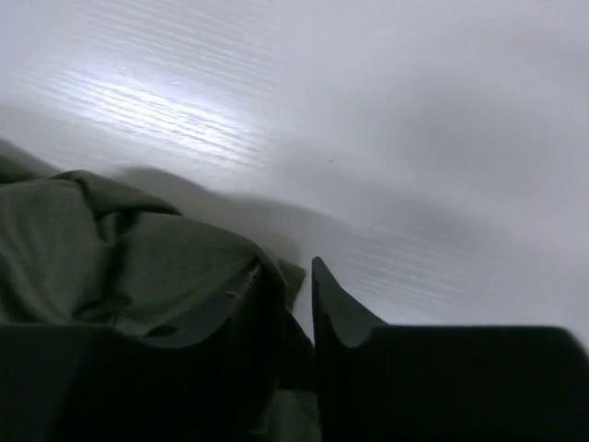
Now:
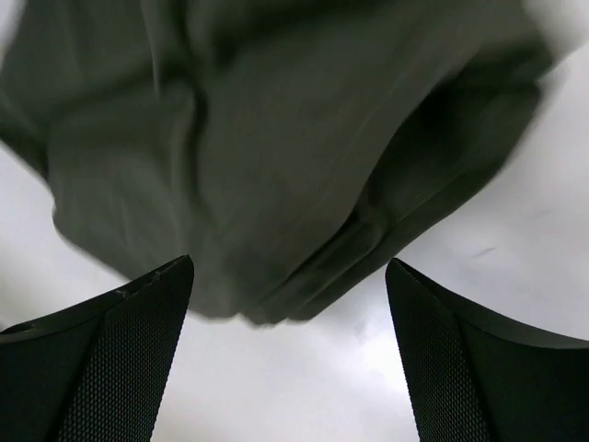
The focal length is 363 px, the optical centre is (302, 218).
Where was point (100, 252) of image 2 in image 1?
out of view
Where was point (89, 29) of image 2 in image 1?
out of view
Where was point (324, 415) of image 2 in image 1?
out of view
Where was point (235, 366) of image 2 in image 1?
out of view
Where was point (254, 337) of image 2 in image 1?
out of view
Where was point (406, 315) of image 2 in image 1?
on the gripper
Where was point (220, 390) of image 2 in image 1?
out of view
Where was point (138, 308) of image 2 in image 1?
on the gripper
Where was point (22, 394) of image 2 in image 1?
on the gripper
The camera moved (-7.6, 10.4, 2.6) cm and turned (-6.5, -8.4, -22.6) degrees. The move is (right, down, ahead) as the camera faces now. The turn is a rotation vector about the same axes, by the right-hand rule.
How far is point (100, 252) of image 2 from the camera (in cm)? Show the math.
Match in image 1: out of view, so can't triangulate
Estimated depth ≈ 28.0 cm
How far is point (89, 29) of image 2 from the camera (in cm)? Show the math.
Match in image 1: out of view, so can't triangulate
Estimated depth ≈ 22.5 cm
